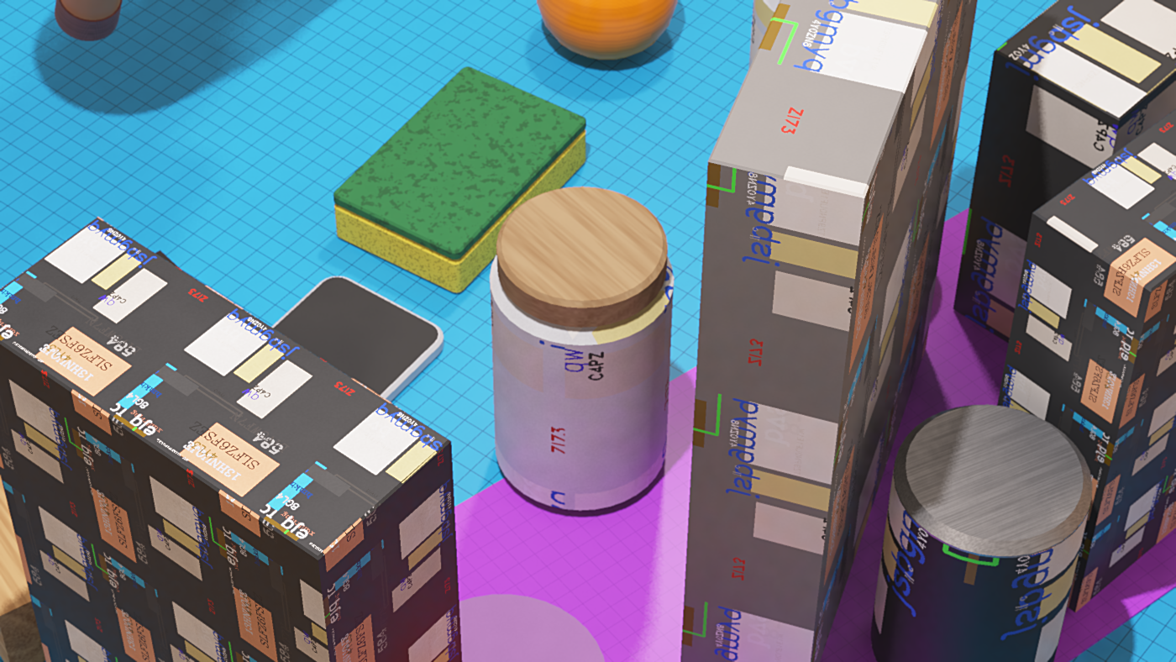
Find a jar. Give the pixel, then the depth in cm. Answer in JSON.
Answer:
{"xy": [581, 347], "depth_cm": 101.4}

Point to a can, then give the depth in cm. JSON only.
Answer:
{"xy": [979, 539], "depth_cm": 94.5}

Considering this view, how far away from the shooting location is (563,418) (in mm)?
1046

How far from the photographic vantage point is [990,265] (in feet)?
3.741

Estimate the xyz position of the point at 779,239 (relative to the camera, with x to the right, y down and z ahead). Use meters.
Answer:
(0.063, -0.030, 0.849)

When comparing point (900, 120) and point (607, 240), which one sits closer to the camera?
point (900, 120)

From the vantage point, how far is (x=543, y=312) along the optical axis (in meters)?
1.009

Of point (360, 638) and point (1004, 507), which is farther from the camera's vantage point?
point (1004, 507)

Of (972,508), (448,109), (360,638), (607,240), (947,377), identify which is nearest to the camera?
(360,638)

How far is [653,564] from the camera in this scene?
107.5cm

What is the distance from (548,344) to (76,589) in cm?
20.8

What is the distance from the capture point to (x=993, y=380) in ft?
3.763

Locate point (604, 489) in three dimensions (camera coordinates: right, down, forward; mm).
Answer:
(7, 66, 1079)

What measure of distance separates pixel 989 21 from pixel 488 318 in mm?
326

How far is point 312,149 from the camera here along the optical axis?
124.9 cm

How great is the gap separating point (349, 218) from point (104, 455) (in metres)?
0.361

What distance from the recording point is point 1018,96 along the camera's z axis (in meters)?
1.068

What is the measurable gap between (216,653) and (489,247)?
350 mm

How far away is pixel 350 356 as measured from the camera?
3.757 ft
